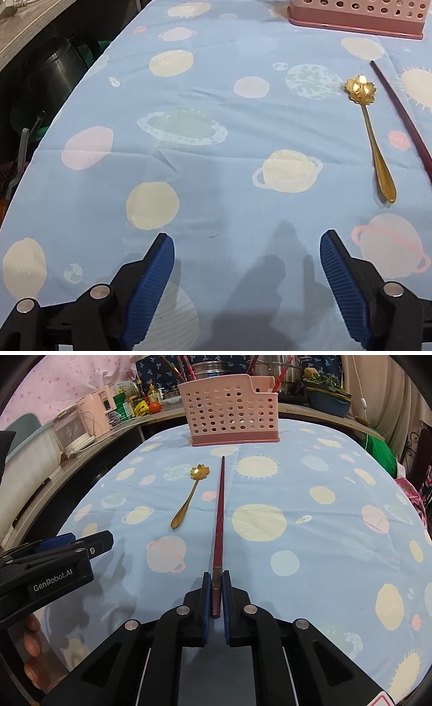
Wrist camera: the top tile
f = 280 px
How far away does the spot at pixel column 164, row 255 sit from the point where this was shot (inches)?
The camera is 4.1 in from the spot at pixel column 164, row 255.
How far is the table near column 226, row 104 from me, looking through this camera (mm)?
Approximately 215 mm.
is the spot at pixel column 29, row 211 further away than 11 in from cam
No
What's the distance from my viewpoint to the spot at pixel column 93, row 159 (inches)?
Maybe 7.8 in.
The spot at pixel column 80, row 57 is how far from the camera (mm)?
Close to 525 mm.
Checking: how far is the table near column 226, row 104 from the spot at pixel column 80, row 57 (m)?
I'd say 0.485 m.
